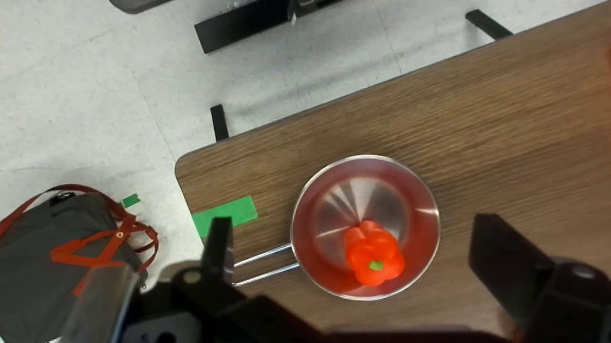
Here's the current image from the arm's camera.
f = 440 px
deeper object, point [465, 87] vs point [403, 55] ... point [403, 55]
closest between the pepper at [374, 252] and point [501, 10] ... the pepper at [374, 252]
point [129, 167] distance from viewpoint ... 1.12 meters
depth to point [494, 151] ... 0.45 meters
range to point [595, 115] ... 0.45 meters
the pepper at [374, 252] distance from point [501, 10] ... 0.96 meters
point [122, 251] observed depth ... 1.03 meters
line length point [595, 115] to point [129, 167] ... 1.00 meters
